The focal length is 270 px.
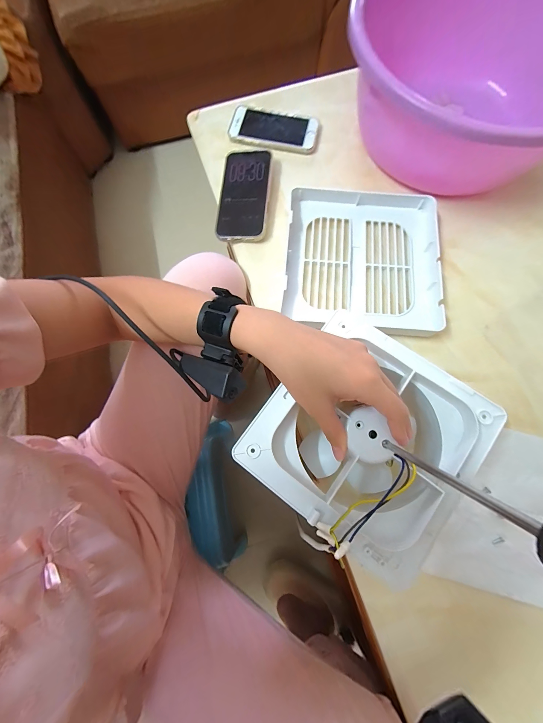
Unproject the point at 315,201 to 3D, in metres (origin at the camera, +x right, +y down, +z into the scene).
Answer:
(0.063, -0.232, 0.393)

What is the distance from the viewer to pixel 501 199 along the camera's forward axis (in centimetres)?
39.0

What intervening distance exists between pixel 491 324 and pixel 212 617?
1.723 ft

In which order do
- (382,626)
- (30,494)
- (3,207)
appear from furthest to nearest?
1. (3,207)
2. (382,626)
3. (30,494)

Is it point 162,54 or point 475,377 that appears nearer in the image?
point 475,377

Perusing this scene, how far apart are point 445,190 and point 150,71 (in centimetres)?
93.5

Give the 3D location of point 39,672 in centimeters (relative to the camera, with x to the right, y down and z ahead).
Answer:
(-15.0, 20.2, 17.6)

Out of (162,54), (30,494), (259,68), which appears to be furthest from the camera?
(259,68)

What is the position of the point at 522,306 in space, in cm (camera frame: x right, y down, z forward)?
(33.8, -7.4, 36.5)

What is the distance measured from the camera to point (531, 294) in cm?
36.6

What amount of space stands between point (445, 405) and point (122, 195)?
1.26 m

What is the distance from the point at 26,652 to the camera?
17.5 centimetres

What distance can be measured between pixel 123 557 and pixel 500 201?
0.66 m

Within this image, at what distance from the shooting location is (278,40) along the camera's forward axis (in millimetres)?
795

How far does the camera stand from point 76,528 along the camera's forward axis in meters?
0.25

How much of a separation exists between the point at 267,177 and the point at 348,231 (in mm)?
141

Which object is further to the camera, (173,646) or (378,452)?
(173,646)

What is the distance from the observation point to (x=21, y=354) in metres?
0.23

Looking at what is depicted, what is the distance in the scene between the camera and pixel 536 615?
28.4 cm

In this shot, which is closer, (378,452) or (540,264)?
(378,452)

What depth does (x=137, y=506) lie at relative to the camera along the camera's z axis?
1.210 feet

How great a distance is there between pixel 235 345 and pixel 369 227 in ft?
0.94

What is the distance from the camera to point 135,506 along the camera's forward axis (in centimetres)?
36.7
